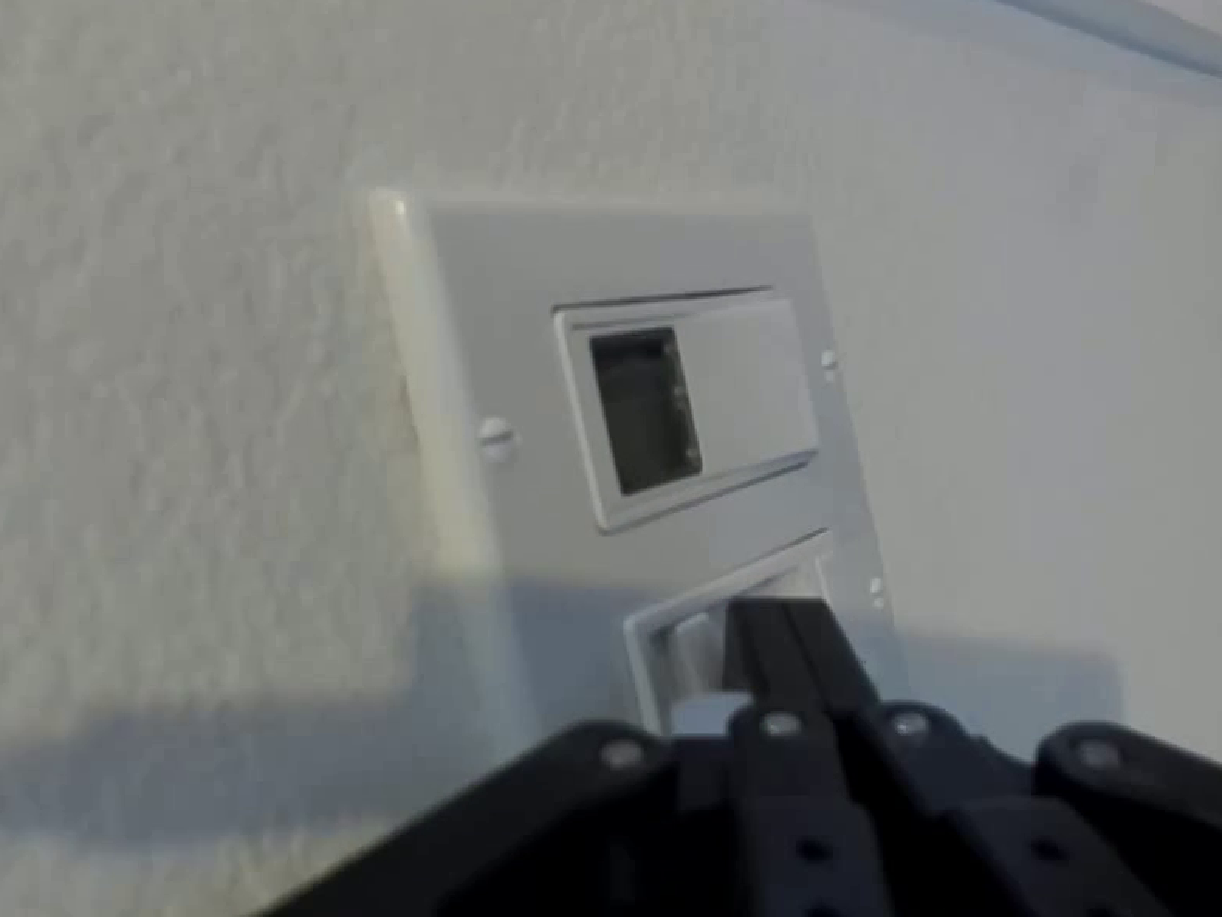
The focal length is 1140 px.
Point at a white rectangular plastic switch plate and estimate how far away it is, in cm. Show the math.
Pixel: (592, 570)
Opposite edges: (594, 206), (672, 702)
Apparent size = √((672 − 594)² + (702 − 206)²) = 502 px
Actual size ≈ 7.5 cm
Depth = focal length × actual size / apparent size = 1140 × 7.5 / 502 = 17.0 cm
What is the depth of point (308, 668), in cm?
13.2
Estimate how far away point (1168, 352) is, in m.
0.454
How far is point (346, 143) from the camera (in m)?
0.144
